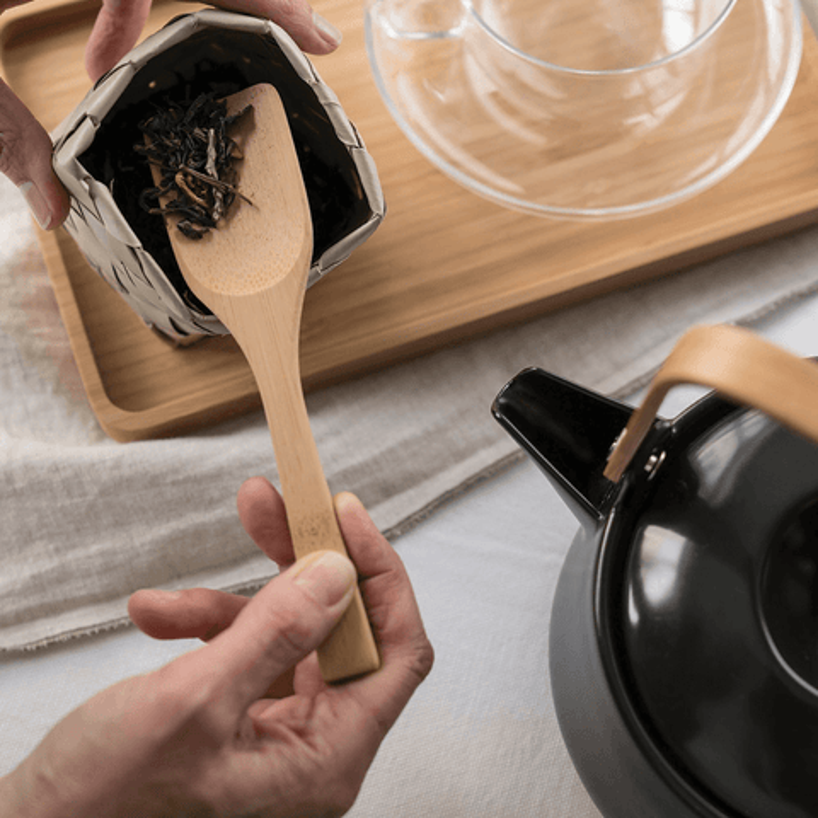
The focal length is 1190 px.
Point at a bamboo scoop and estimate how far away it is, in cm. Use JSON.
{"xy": [270, 331], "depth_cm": 35.6}
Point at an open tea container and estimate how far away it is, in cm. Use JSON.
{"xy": [128, 172], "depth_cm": 38.9}
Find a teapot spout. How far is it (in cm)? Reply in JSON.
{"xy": [564, 435], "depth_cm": 32.0}
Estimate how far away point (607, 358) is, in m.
0.438
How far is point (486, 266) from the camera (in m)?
0.423
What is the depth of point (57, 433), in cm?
43.3
